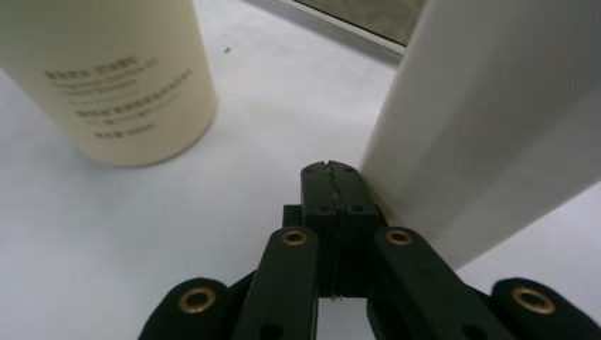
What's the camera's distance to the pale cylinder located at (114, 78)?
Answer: 11.2 centimeters.
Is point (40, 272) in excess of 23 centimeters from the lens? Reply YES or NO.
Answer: NO.
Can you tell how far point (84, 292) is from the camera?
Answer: 12.5 centimeters.
